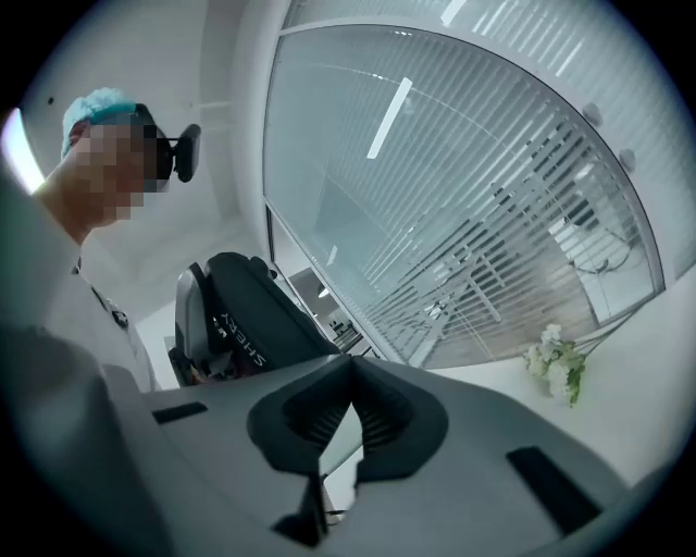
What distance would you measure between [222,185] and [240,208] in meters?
0.44

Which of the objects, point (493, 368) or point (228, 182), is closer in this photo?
point (493, 368)

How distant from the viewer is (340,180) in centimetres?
55.2

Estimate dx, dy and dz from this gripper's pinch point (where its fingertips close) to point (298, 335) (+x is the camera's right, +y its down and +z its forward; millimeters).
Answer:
(-31, -10, 8)

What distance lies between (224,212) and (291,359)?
108.46 inches

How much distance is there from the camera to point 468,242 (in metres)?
0.34

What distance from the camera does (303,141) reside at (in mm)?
584

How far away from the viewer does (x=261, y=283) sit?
113mm

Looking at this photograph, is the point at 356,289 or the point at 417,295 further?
the point at 356,289

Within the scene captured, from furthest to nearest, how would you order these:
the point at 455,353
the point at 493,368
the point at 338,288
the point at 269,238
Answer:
the point at 269,238, the point at 338,288, the point at 455,353, the point at 493,368

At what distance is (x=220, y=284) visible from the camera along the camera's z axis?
0.331 ft

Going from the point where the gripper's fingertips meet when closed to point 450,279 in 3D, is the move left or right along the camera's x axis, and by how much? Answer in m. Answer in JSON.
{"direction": "right", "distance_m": 0.290}

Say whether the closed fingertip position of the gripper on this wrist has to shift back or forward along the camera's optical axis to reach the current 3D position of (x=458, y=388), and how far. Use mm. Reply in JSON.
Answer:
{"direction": "back", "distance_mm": 49}

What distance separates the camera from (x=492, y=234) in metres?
0.29

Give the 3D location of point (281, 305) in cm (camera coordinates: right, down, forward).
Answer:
(-5.1, 2.1, 11.5)

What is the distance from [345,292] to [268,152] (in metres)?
1.00

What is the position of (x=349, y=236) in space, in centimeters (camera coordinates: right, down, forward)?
(-0.1, -16.6, 66.4)

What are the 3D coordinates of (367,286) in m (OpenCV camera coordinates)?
(0.077, 0.043, 0.735)

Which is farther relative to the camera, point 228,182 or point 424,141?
point 228,182

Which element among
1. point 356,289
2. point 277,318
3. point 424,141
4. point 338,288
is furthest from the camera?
point 338,288

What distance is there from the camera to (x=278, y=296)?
0.12m

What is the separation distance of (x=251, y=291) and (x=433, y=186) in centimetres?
43.1

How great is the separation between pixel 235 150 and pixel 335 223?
1.69 metres

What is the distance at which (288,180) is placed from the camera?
2.633 ft

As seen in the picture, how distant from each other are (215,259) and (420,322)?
0.63 metres

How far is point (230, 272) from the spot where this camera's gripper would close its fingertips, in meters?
0.10

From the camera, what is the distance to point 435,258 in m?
0.43
